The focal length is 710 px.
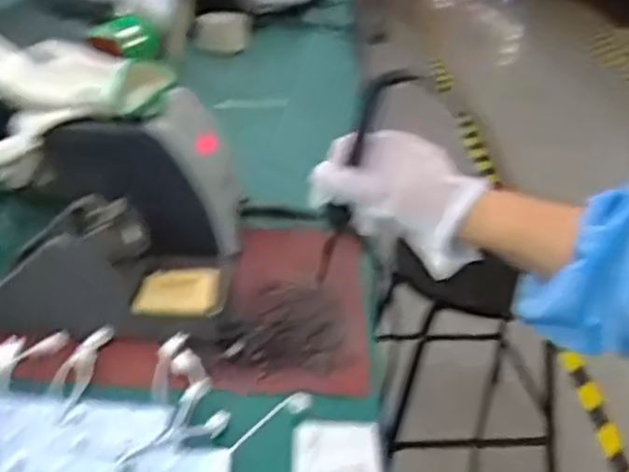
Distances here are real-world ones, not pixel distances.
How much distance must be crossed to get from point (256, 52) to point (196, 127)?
0.770m

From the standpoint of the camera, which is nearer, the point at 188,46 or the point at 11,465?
the point at 11,465

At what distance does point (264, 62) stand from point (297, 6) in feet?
0.711

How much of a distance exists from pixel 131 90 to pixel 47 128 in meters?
0.074

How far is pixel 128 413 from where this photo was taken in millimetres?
444

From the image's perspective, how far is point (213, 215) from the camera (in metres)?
0.608

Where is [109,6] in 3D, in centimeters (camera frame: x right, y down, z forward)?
(-31.4, -35.2, 109.9)

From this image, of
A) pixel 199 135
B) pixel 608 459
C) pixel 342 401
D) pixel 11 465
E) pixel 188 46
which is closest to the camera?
pixel 11 465

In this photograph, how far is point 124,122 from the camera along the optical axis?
562 millimetres

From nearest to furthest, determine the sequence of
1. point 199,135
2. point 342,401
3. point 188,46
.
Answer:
point 342,401 → point 199,135 → point 188,46

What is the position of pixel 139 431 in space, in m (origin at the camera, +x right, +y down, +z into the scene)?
(-0.104, 0.116, 0.428)

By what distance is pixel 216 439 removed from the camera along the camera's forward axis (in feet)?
1.441

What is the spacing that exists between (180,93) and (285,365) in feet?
0.831

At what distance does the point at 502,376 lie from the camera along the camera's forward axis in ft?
4.464

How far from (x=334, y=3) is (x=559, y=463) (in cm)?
108.8

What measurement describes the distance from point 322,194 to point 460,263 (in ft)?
0.365

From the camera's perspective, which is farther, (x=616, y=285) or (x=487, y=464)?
(x=487, y=464)

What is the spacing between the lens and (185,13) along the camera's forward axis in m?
1.127

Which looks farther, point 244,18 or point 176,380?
point 244,18

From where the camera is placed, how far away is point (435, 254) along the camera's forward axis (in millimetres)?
496

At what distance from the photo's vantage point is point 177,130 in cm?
59.5

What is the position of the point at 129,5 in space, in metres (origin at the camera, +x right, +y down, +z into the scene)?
(-0.279, -0.349, 1.080)

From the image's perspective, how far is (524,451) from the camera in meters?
1.283
